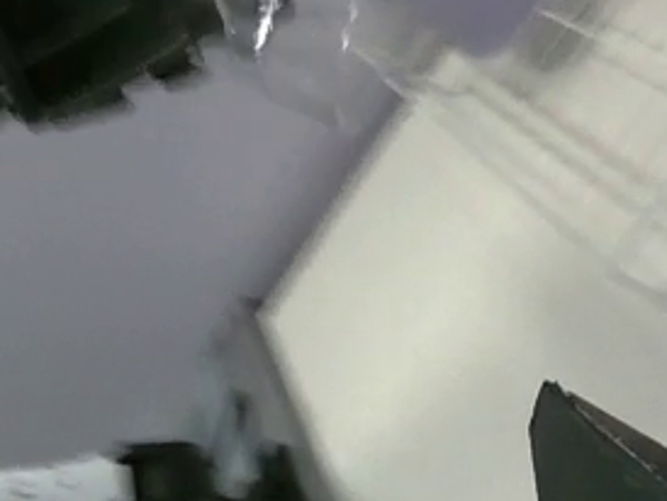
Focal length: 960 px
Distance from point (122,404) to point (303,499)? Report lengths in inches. About 12.4 in apart.
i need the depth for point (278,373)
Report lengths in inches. Point (278,373) sits about 32.5 in away.
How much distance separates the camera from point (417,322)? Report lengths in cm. 69.7 cm, roughly.
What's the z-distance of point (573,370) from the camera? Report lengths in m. That's 0.556 m.
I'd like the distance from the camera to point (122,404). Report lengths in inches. Roughly 37.5 in from the viewpoint.
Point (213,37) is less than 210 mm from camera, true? no
